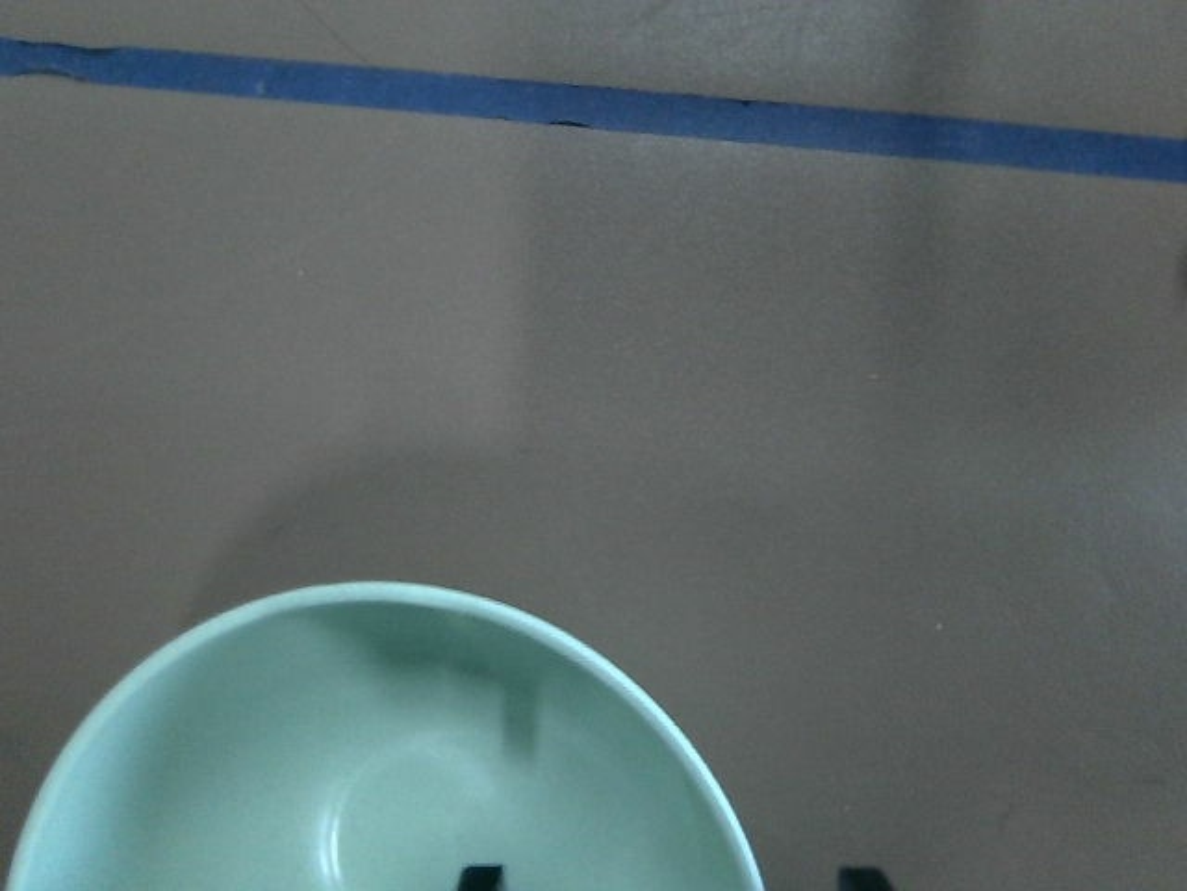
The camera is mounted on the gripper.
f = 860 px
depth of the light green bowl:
18.9 cm
